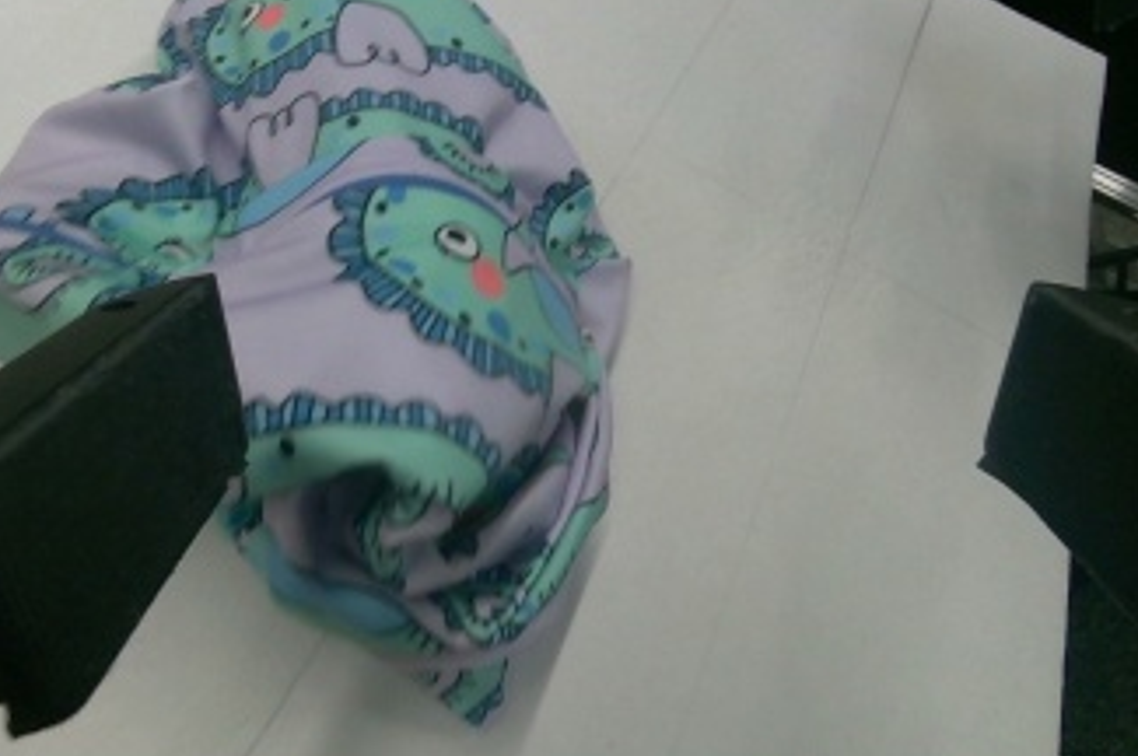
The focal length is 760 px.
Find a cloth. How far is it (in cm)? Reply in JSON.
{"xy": [334, 162], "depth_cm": 15.8}
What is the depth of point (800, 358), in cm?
26.8
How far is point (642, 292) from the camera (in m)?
0.263
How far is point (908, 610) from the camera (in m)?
0.230
